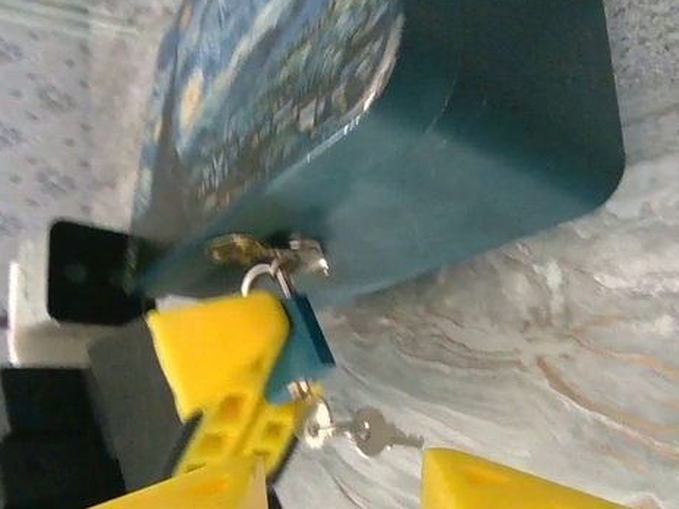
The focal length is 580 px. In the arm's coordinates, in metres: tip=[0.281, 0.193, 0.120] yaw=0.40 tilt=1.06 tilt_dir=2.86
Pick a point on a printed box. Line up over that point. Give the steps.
Printed box: at (453, 101)
Where the gripper would land: (658, 419)
Error right in the image ≈ 0.008 m (as if seen from straight overhead; perspective puts the point's pixel left of the landing spot)
Error up in the image ≈ 0.066 m
Image right, in the arm's axes = (cos(yaw), sin(yaw)) = (cos(0.40), sin(0.40)) = (0.921, 0.389)
Image up, in the arm's axes = (-sin(yaw), cos(yaw)) = (-0.389, 0.921)
Move = error right × image right + error up × image up = 0.008 × (0.921, 0.389) + 0.066 × (-0.389, 0.921) = (-0.018, 0.064) m
Goal = tip + move = (0.281, 0.193) + (-0.018, 0.064) = (0.263, 0.257) m
Distance to move = √((-0.018)² + 0.064²) = 0.066 m
Lined up before the move (within 0.02 m)? 0.066 ≥ 0.02, so no
